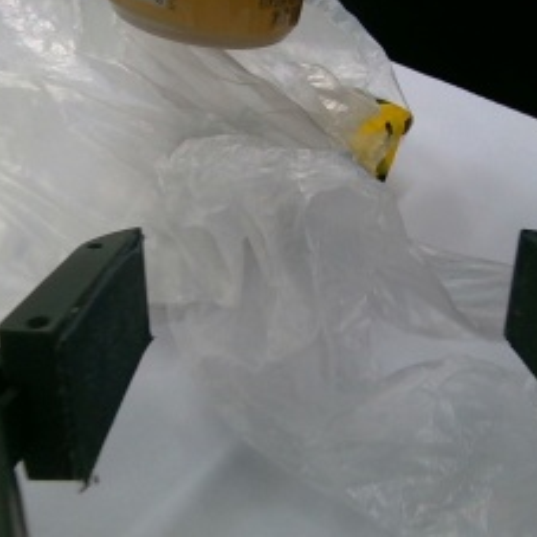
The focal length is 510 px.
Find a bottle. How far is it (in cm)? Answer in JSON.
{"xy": [209, 8], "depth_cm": 14.0}
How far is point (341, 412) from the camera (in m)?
0.154
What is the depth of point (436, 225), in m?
0.246
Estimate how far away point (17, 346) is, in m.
0.064
